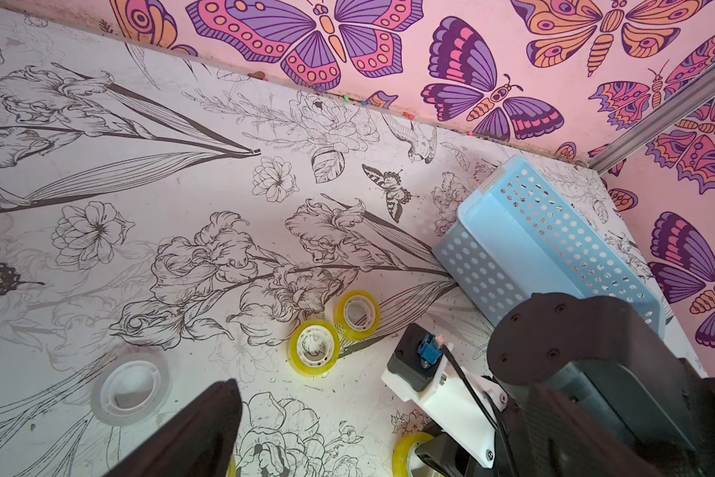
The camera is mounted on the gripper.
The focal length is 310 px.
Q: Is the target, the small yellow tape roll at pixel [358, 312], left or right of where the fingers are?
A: left
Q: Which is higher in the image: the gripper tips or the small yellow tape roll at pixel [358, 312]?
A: the small yellow tape roll at pixel [358, 312]
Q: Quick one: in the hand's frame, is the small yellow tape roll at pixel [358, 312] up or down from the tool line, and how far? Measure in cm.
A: down: 14.7 centimetres
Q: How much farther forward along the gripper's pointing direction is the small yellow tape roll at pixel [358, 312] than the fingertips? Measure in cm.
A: 20.3 centimetres
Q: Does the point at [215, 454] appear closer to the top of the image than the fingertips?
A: no
